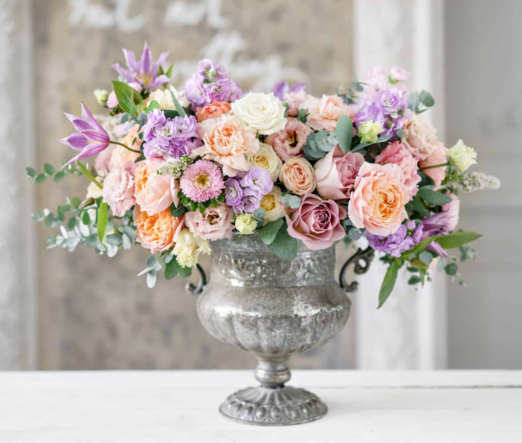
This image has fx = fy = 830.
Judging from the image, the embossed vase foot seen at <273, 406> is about 5.3 inches long.
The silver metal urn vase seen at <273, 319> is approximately 9.1 inches in width.
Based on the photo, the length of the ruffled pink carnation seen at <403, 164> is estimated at 2.5 inches.
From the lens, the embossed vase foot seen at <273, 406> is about 41.5 inches away.
